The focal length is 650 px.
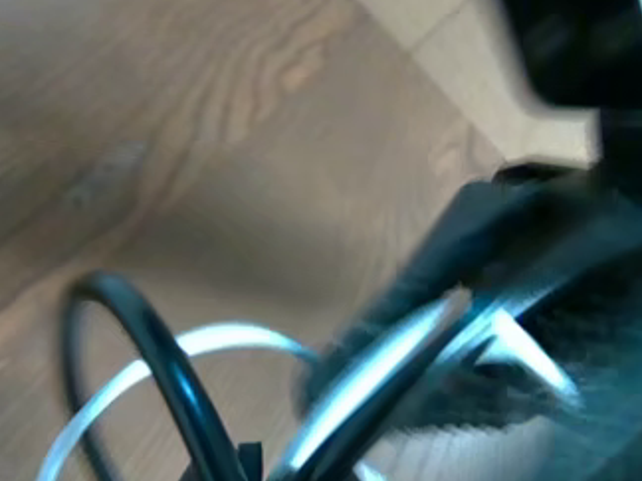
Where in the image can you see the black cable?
(155,353)

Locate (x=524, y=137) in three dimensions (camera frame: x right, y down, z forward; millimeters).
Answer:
(258, -132, 845)

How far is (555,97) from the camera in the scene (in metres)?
0.153

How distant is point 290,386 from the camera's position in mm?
419

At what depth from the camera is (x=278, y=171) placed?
52.8 centimetres

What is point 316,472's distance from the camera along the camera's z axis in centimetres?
7.9

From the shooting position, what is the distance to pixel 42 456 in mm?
295

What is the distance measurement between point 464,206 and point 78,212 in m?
0.276

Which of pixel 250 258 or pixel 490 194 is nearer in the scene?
pixel 490 194

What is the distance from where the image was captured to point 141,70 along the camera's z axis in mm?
480

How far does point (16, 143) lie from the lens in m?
0.372

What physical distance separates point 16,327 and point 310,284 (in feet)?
0.729

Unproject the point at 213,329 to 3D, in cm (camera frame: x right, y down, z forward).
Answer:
(-6.9, 5.6, 40.1)

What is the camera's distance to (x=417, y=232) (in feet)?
2.047

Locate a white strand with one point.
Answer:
(102, 404)

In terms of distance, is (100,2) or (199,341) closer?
(199,341)

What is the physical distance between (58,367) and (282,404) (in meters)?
0.145
